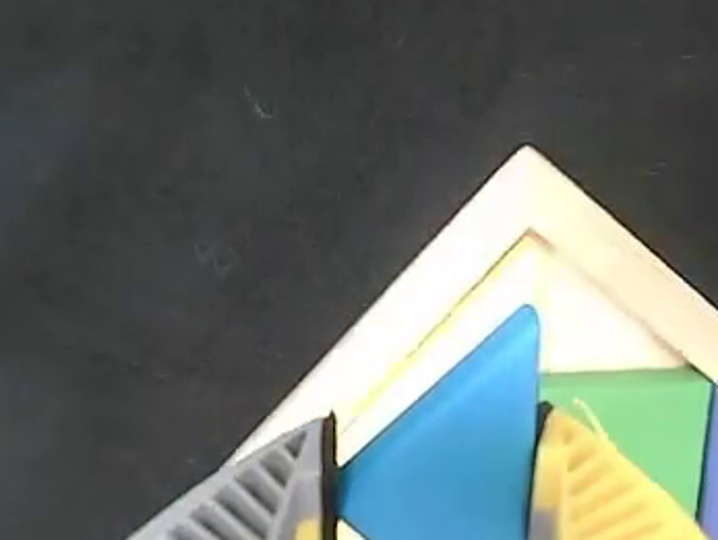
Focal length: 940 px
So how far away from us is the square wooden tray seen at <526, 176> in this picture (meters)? 0.178
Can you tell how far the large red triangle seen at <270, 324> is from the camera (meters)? no large red triangle in view
